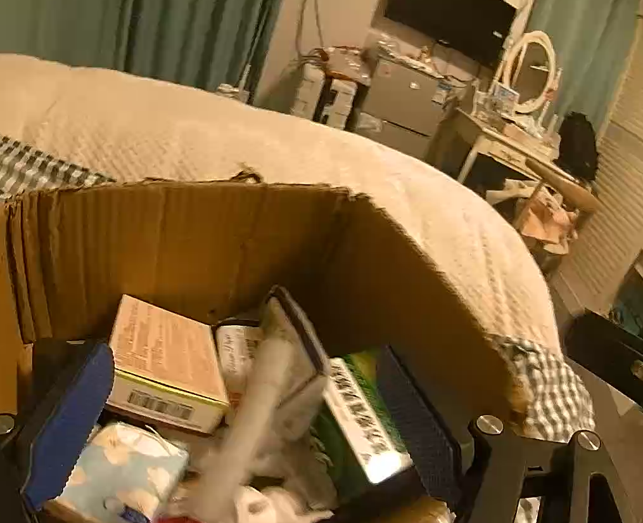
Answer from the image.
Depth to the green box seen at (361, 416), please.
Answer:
23.6 centimeters
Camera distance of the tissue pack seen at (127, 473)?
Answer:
16.8 centimeters
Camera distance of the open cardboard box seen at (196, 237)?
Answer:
27.9 centimeters
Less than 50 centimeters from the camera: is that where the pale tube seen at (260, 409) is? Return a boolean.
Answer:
true
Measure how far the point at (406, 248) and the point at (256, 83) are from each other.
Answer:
227.0 centimeters
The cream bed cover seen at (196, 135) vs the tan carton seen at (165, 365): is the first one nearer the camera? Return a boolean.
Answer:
false
